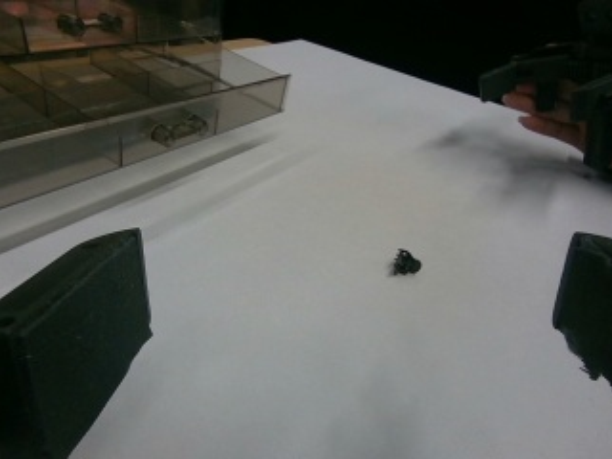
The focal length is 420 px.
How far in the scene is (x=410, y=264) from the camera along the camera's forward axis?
0.782 feet

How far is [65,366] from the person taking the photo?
64mm

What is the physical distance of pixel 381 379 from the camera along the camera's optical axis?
18.0cm

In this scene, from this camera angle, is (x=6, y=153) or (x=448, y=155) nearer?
(x=6, y=153)

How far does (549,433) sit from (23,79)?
12.43 inches

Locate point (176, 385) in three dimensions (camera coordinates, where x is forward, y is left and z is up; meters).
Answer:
(0.162, 0.050, -0.061)

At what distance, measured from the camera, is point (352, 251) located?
0.251 m

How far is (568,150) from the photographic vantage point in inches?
18.57

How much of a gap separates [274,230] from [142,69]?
149 millimetres

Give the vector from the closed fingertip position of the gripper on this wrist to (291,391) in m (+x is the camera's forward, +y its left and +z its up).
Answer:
(0.055, 0.017, -0.058)

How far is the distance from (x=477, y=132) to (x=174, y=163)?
0.334 m

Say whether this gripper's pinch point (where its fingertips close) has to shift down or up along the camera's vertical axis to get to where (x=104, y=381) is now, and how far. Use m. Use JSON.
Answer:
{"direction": "down", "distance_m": 0.019}

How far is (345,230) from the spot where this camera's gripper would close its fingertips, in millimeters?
155

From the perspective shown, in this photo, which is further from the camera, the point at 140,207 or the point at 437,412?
the point at 140,207

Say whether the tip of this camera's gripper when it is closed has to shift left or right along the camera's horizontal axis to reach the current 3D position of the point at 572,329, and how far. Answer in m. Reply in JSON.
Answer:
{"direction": "right", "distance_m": 0.038}

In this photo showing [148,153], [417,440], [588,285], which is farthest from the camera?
[148,153]

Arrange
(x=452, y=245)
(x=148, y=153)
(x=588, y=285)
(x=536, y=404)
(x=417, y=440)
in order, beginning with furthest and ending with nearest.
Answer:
(x=452, y=245) → (x=148, y=153) → (x=536, y=404) → (x=417, y=440) → (x=588, y=285)

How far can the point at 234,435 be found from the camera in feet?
0.492

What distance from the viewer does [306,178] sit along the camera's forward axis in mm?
315

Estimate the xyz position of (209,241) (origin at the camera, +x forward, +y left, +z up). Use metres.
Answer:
(0.235, 0.054, -0.007)

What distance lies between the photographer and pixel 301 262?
234 millimetres

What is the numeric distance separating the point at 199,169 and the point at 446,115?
1.065 ft

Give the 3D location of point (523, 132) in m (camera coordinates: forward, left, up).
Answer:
(0.493, -0.261, 0.116)

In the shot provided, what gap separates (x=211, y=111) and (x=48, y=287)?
0.698 ft

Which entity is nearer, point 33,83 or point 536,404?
point 536,404

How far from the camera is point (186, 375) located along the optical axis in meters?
0.166
